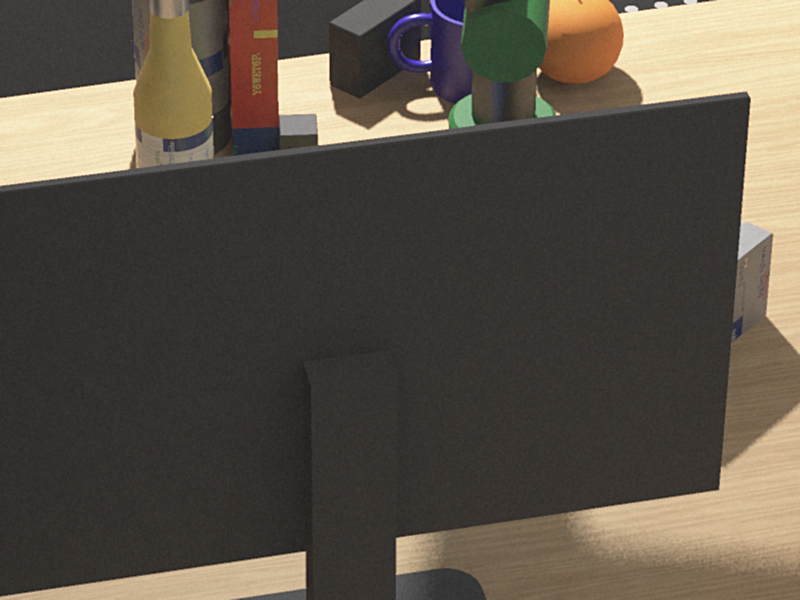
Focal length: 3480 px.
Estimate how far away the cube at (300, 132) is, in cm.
283.9
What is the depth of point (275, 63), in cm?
278.2
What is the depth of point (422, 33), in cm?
429.6
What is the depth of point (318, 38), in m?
4.26
